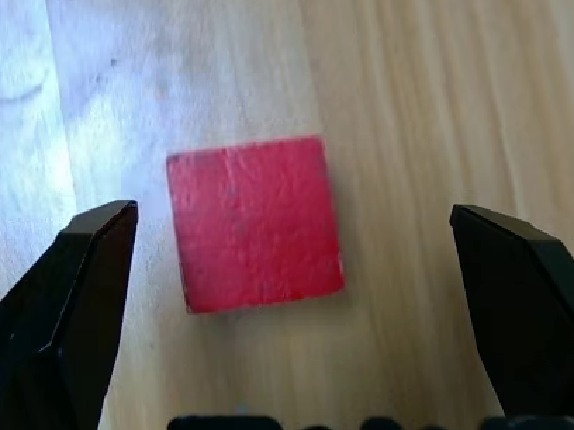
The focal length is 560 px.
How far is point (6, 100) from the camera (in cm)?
17.4
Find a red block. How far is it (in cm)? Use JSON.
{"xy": [255, 224], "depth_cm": 13.7}
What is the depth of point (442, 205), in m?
0.174
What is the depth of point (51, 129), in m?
0.174
